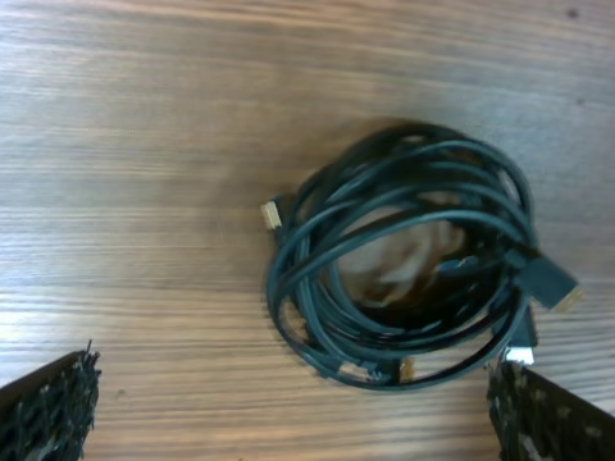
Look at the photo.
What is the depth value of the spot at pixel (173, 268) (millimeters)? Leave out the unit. 199
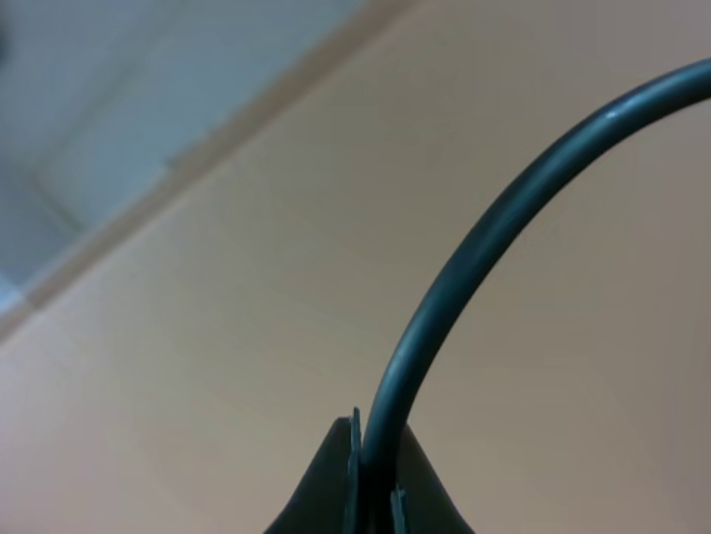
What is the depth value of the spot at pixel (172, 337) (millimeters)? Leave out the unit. 628
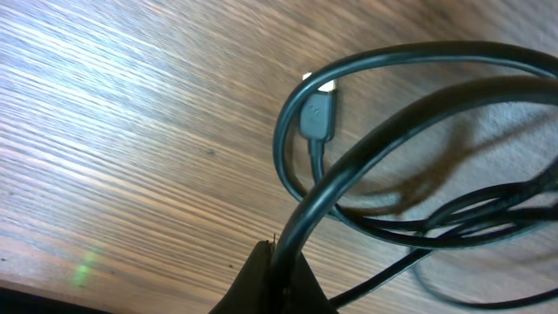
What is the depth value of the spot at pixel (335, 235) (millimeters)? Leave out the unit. 179
